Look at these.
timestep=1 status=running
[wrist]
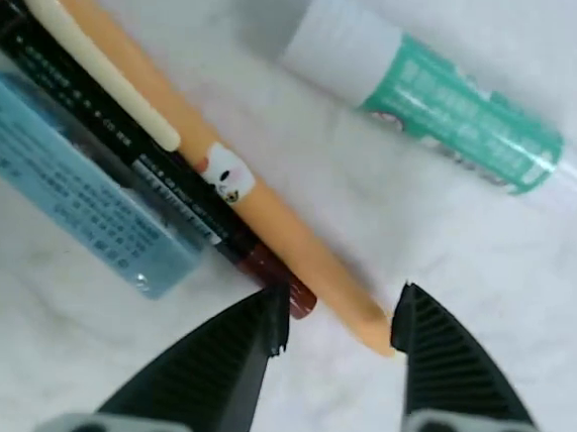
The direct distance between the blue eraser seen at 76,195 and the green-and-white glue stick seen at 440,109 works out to 8.6cm.
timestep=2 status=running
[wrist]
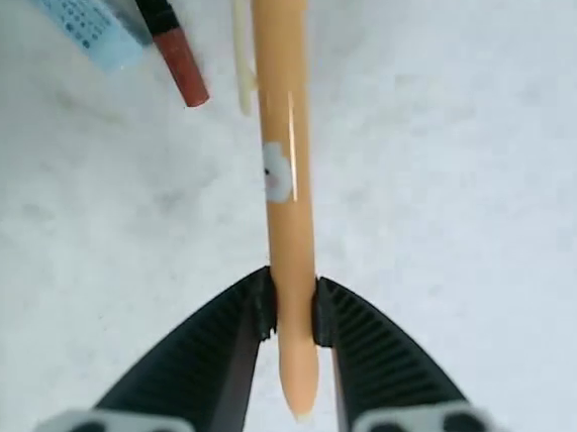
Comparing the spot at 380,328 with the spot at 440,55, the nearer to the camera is the spot at 380,328.
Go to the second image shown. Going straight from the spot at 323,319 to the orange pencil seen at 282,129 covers 5.0cm.
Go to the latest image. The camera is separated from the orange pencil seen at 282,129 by 10.8cm.
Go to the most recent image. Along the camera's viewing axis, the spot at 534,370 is 22.7cm out.
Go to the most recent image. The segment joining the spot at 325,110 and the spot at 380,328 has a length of 9.9cm.
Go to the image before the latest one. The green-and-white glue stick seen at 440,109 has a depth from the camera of 10.7cm.
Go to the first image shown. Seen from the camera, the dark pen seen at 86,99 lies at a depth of 10.7cm.
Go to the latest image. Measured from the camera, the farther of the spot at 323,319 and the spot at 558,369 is the spot at 558,369.
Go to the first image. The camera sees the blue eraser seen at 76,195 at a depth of 10.5cm.
